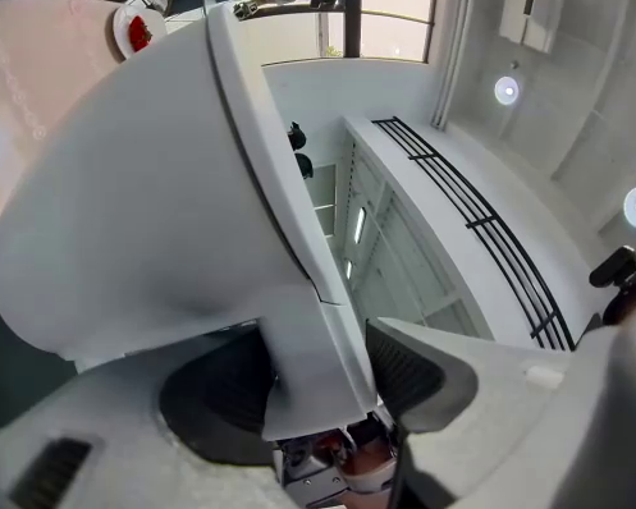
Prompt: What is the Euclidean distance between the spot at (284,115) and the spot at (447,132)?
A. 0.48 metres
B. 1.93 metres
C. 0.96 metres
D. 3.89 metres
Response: D

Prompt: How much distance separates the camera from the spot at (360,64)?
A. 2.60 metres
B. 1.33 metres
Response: A

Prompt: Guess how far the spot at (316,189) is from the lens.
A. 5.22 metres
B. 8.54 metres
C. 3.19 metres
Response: A

